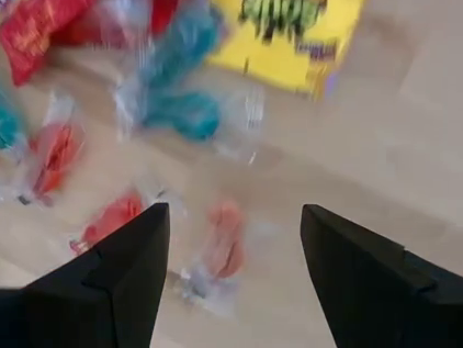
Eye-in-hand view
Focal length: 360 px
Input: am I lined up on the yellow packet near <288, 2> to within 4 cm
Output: Nope.
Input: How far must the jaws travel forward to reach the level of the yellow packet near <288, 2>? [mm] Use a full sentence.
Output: In the pointing direction, the distance still to close between the jaws and the yellow packet near <288, 2> is 74 mm.
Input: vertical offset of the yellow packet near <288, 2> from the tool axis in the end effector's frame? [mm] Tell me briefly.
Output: You'd move 63 mm up.
